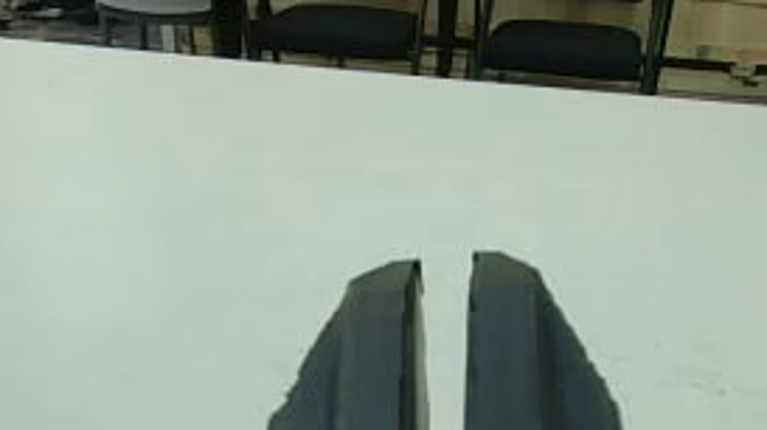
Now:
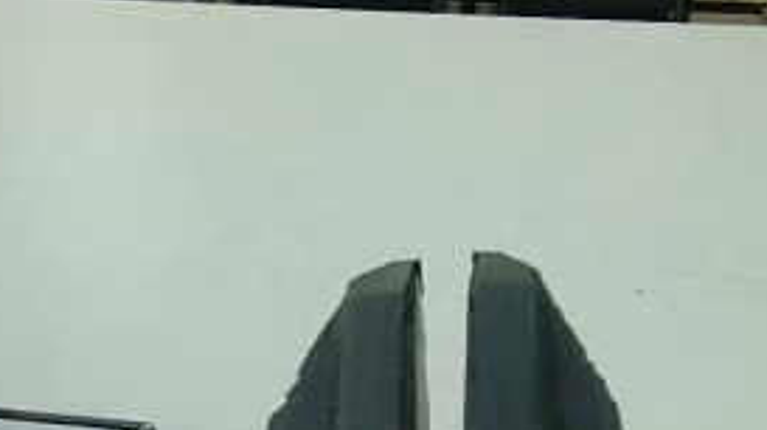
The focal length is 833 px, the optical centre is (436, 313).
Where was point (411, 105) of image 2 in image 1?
[382, 172]
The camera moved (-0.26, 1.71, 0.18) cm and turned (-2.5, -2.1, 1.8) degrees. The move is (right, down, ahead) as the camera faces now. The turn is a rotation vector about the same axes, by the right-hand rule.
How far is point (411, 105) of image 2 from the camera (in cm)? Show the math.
In image 1: (382, 172)
Lens distortion: small
With the camera's turn undone = (382, 172) rotated by (2.5, 2.1, -1.8) degrees = (407, 136)
Shift in y = 136 - 105 = 31 px
Pixels from centre = 136 - 313 = -177 px
Depth = (focal length * move down - pixels from centre * move ahead) / shift = (833 * 1.71 - (-177) * 0.18) / 31 = (1424.43 - (-31.86)) / 31 = 1456.29 / 31 = 47.0 cm
